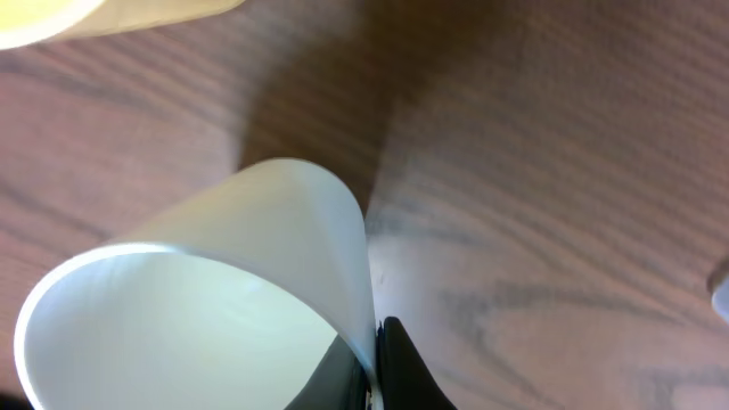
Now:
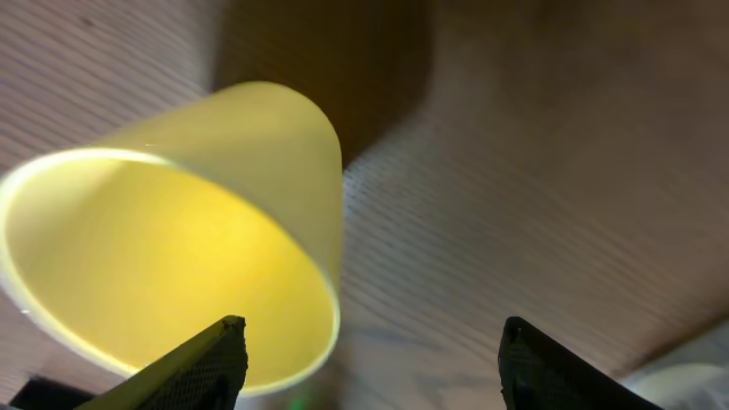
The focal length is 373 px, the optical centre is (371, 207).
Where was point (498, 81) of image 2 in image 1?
out of view
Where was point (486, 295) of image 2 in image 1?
[514, 115]
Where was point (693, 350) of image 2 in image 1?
out of view
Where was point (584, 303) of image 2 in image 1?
[656, 107]
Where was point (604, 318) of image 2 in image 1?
[689, 132]
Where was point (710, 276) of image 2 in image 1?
out of view
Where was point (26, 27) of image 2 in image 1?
out of view
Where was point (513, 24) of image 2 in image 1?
out of view
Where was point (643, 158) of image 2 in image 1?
out of view
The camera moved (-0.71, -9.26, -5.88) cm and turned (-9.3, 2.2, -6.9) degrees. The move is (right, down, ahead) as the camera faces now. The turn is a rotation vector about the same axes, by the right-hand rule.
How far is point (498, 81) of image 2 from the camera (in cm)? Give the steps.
In image 1: out of view, so can't triangulate
Depth by eye ≈ 12.9 cm
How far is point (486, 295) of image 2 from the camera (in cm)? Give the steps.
In image 1: (514, 115)
Lens distortion: small
Without the rotation = (514, 115) rotated by (9.3, -2.2, 6.9) degrees = (519, 68)
Parallax in y = 68 - 295 = -227 px
Pixels from centre = 68 - 207 = -139 px
Depth = (focal length × move down - pixels from centre × move ahead) / parallax = (373 × (-9.26) - (-139) × (-5.88)) / (-227) = (-3453.98 - 817.32) / (-227) = -4271.3 / (-227) = 18.8 cm
